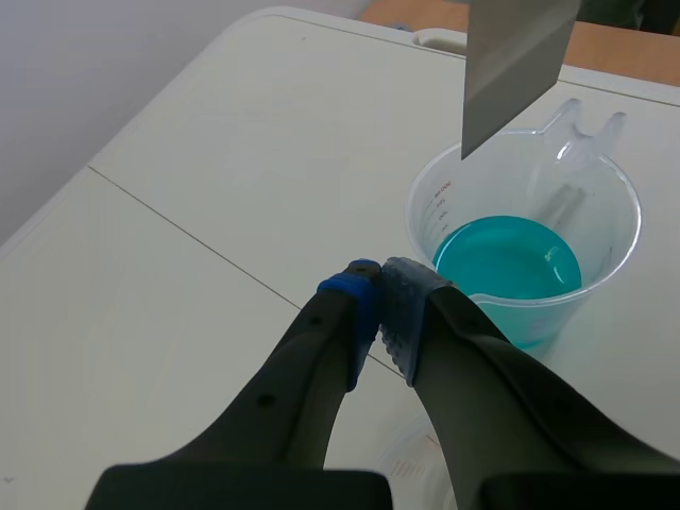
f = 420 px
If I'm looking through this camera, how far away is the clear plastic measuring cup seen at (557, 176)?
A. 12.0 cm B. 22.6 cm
B.
